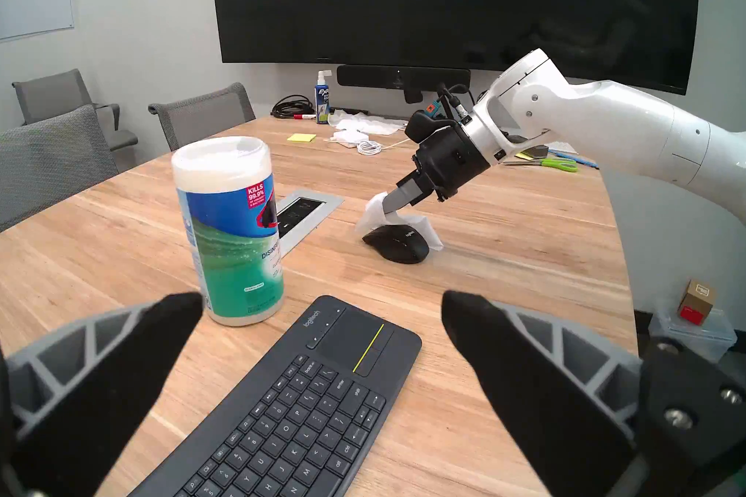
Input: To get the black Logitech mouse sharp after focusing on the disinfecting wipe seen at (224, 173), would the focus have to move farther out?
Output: yes
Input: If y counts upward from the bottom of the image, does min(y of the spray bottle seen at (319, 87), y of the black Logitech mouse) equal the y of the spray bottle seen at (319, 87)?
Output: no
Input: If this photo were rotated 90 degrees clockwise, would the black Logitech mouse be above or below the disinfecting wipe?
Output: below
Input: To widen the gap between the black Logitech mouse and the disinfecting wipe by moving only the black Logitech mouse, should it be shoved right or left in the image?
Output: right
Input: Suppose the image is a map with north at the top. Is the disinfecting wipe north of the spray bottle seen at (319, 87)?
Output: no
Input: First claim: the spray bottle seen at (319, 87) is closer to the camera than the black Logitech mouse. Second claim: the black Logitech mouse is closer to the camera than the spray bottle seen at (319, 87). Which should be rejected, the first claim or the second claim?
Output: the first claim
